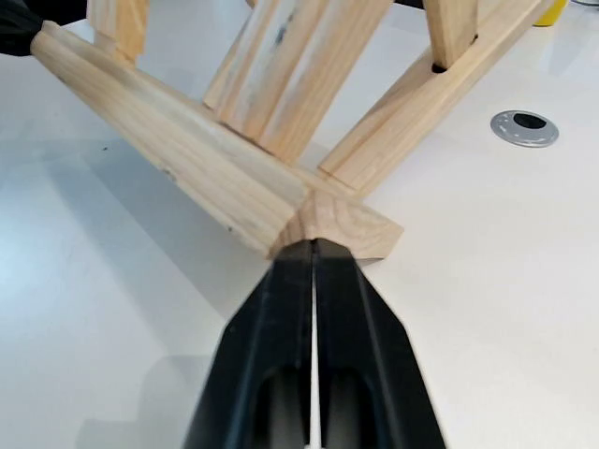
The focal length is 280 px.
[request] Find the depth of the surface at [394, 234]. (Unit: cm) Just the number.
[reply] 18
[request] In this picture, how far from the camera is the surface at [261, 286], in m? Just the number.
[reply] 0.07
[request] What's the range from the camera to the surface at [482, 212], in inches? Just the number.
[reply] 9
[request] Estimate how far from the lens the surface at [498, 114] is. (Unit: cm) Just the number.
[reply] 29
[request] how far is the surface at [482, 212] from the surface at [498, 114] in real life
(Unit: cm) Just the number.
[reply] 15
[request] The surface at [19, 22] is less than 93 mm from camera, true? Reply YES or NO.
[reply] NO
